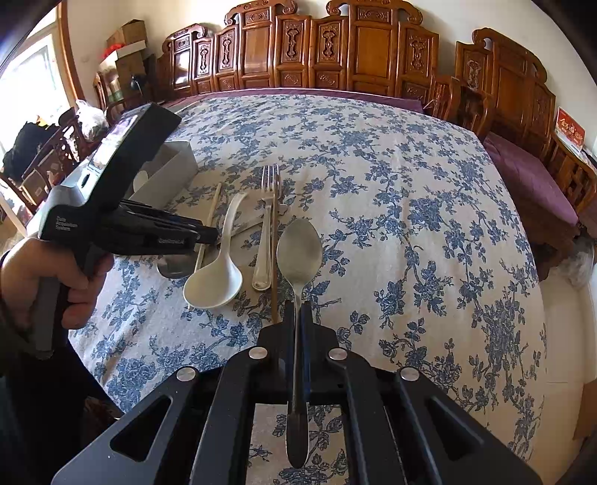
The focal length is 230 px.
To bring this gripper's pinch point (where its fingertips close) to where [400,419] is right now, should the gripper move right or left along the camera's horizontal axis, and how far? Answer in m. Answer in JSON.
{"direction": "right", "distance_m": 0.033}

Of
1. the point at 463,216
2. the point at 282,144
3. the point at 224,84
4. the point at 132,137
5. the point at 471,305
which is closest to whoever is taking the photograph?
the point at 132,137

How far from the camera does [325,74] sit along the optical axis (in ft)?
3.297

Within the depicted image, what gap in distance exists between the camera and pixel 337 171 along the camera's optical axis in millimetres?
319

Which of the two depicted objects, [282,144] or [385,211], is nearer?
[385,211]

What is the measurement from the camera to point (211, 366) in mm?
167

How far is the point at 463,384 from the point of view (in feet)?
0.446

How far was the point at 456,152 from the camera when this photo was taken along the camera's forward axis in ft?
1.199

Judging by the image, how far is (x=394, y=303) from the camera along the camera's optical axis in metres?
0.192

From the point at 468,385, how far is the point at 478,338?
4.8cm

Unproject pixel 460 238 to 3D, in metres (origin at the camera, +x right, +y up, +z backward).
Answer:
(0.200, 0.016, -0.231)

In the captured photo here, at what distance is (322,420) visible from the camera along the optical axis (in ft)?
0.452

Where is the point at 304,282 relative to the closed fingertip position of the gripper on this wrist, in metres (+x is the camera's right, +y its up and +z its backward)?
(0.003, 0.018, -0.009)

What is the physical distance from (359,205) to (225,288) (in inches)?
7.18

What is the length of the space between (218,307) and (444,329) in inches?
8.30

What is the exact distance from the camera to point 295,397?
0.068 m

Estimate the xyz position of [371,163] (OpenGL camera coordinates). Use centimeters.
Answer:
(11.6, 13.8, -32.9)

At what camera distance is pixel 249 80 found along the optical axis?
117.2 cm

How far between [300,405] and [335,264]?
0.166 m

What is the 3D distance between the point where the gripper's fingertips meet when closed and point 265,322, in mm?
72

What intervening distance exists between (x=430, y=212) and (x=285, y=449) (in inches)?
11.86

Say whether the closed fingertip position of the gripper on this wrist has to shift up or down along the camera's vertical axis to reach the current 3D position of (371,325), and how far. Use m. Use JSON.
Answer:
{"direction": "down", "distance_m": 0.026}

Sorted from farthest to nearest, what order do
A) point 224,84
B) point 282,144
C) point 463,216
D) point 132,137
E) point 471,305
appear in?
1. point 224,84
2. point 282,144
3. point 463,216
4. point 471,305
5. point 132,137

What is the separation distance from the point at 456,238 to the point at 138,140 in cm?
32.5

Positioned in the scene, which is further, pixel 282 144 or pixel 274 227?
pixel 282 144

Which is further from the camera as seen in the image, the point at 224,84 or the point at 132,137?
the point at 224,84

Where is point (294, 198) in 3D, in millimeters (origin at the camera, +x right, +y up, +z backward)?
(-3, 68, -285)
